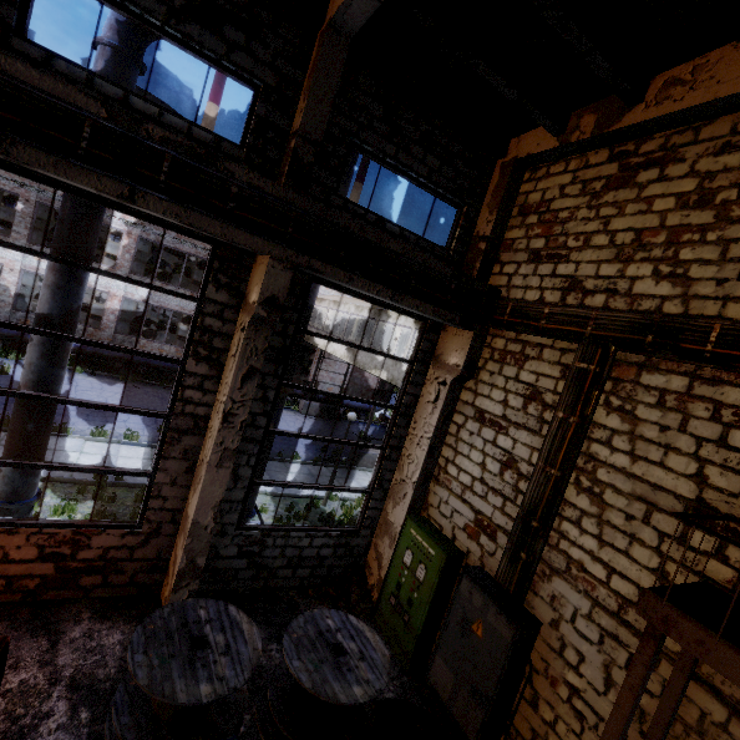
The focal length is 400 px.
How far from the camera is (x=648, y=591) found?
385cm

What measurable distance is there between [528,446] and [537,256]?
11.9ft

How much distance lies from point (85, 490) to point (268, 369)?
717cm

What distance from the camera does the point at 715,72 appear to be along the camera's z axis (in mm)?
5348

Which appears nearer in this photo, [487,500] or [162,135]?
[162,135]

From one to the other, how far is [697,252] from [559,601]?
5297 mm

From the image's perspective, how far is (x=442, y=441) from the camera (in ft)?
28.4

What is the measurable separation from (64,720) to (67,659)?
0.86 metres

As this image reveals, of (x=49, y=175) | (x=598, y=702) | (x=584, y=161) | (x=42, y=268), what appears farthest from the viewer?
(x=42, y=268)

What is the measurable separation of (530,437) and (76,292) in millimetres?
8073

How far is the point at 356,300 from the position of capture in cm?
2356

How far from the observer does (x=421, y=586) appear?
7565mm

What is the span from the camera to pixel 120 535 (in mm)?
6790

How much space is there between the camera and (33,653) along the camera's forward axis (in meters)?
5.59

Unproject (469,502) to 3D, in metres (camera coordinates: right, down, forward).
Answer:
(1.93, 2.59, 7.75)

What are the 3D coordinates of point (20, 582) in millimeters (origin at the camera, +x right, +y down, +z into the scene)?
(-5511, 3355, 6261)

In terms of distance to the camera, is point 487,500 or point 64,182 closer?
point 64,182

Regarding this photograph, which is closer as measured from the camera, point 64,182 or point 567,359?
point 64,182

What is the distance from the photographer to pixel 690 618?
3550 mm

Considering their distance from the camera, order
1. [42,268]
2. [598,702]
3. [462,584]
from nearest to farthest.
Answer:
[598,702] → [462,584] → [42,268]

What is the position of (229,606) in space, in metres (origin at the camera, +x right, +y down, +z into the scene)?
(-2.02, 3.41, 5.74)

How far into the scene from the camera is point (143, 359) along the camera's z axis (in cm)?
2181

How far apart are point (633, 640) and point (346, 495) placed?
1140 centimetres
